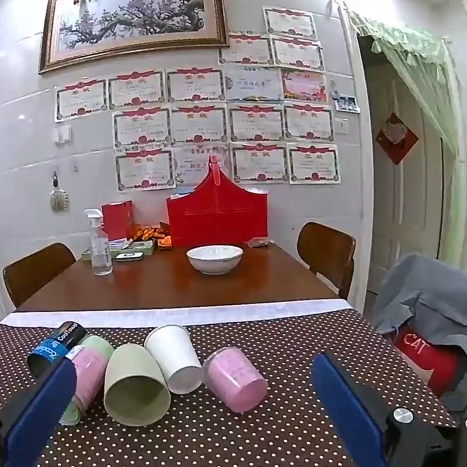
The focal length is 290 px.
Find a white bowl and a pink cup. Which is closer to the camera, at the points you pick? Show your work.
White bowl: at (222, 262), depth ≈ 81.3 cm
Pink cup: at (230, 375), depth ≈ 33.2 cm
Comparison: 33.2 < 81.3
Closer: pink cup
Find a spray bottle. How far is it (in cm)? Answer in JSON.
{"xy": [99, 238], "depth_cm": 90.4}
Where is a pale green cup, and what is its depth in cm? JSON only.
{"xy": [135, 392], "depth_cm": 35.6}
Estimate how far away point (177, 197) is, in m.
1.15
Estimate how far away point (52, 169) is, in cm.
127.6
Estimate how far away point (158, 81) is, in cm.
115.3
